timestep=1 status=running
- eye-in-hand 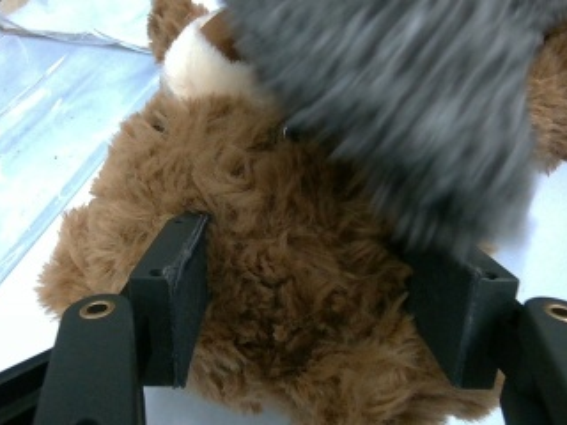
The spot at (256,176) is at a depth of 9.1 cm.
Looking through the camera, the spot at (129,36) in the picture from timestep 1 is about 31.5 cm away.
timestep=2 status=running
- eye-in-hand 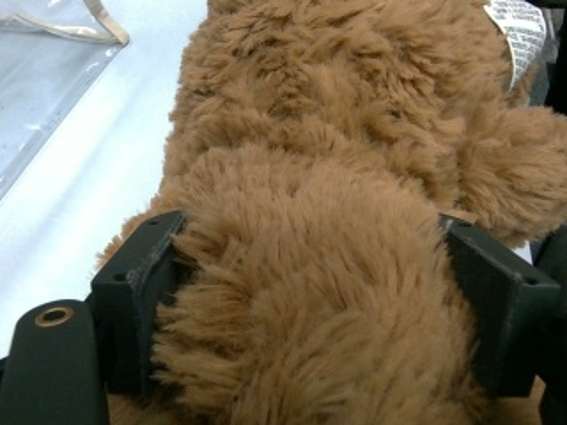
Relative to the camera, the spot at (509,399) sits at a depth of 7.5 cm.
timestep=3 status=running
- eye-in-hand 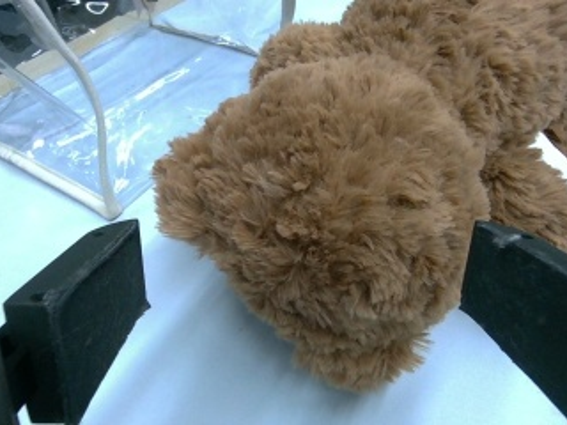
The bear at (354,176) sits 13.3 cm from the camera.
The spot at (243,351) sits 20.1 cm from the camera.
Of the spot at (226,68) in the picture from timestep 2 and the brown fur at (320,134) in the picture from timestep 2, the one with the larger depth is the spot at (226,68) in the picture from timestep 2.
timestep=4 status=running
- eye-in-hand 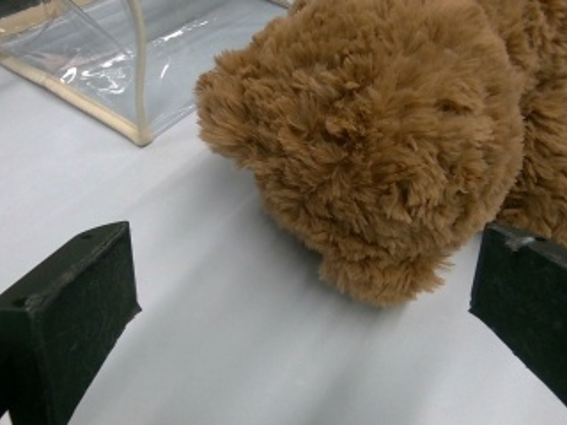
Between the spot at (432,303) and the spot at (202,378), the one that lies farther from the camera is the spot at (432,303).
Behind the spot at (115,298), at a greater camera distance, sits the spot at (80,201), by 14.9 cm.
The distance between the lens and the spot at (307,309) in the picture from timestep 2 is 7.6 cm.
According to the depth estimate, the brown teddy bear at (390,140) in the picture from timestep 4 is 13.8 cm from the camera.
